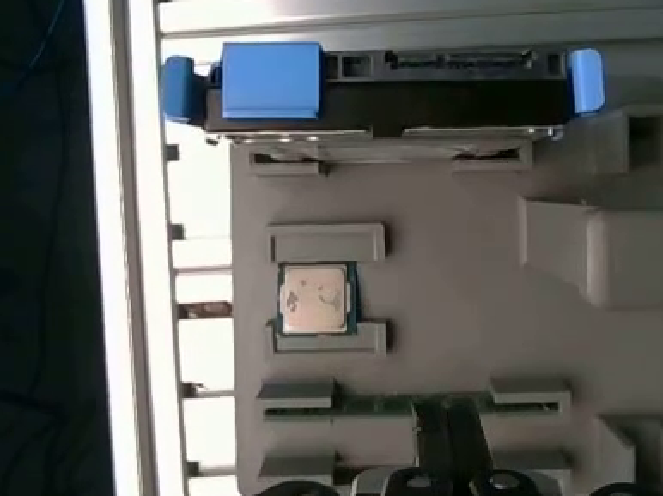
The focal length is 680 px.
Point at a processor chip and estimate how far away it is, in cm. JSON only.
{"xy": [316, 294], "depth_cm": 32.5}
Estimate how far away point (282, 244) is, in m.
0.32
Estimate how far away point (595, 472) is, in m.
0.33
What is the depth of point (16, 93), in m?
1.15
